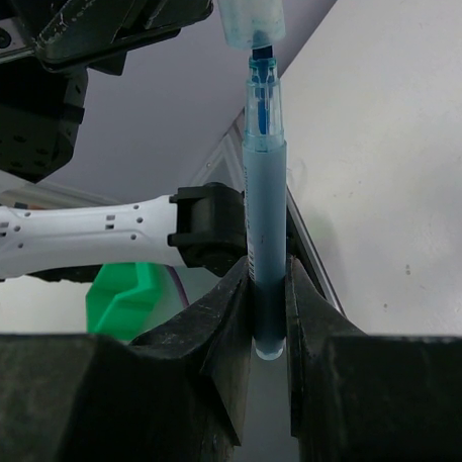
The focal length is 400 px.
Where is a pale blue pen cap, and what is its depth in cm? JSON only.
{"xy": [250, 1], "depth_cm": 7.1}
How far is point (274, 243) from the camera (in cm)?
10.9
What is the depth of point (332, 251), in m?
0.449
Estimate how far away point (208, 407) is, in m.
0.067
